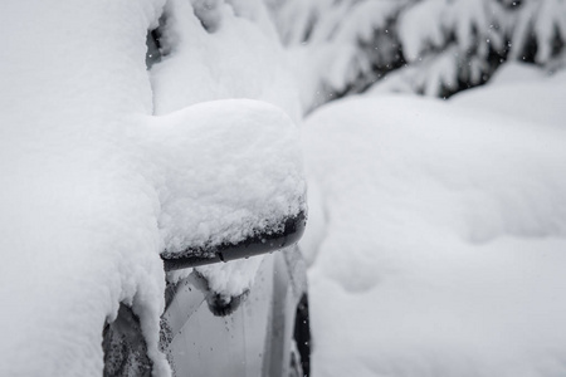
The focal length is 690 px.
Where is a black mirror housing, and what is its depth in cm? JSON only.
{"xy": [242, 246], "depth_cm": 100.0}
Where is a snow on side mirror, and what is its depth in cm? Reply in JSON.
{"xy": [227, 181], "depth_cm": 100.9}
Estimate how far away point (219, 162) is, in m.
1.00
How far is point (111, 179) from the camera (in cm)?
93.5
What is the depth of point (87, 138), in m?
0.96
